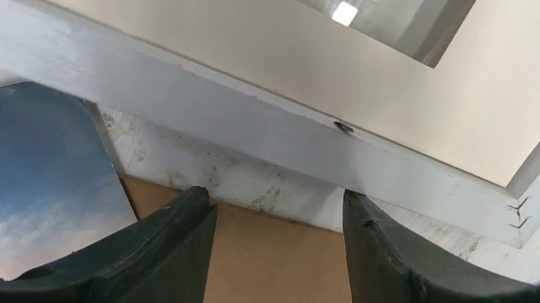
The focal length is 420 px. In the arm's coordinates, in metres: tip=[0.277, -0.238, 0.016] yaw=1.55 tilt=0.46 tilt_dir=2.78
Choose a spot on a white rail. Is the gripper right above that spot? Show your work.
White rail: at (172, 84)
Where the gripper would land: (272, 184)
Gap right in the image ≈ -0.030 m
Gap up in the image ≈ 0.043 m
Image right, in the arm's axes = (cos(yaw), sin(yaw)) = (cos(1.55), sin(1.55)) = (0.021, 1.000)
Image up, in the arm's axes = (-sin(yaw), cos(yaw)) = (-1.000, 0.021)
Move = gap right × image right + gap up × image up = -0.030 × (0.021, 1.000) + 0.043 × (-1.000, 0.021) = (-0.044, -0.029) m
Goal = tip + move = (0.277, -0.238) + (-0.044, -0.029) = (0.233, -0.267) m
Distance to move = √((-0.044)² + (-0.029)²) = 0.053 m
Lined up (within 0.02 m)? 0.053 ≥ 0.02, so no
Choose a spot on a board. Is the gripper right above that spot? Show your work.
Board: at (278, 268)
Where the gripper would land: (272, 184)
Gap right in the image ≈ 0.002 m
Gap up in the image ≈ -0.041 m
Image right, in the arm's axes = (cos(yaw), sin(yaw)) = (cos(1.55), sin(1.55)) = (0.021, 1.000)
Image up, in the arm's axes = (-sin(yaw), cos(yaw)) = (-1.000, 0.021)
Move = gap right × image right + gap up × image up = 0.002 × (0.021, 1.000) + (-0.041) × (-1.000, 0.021) = (0.041, 0.001) m
Goal = tip + move = (0.277, -0.238) + (0.041, 0.001) = (0.318, -0.237) m
Distance to move = √(0.041² + 0.001²) = 0.041 m
Lined up (within 0.02 m)? 0.041 ≥ 0.02, so no
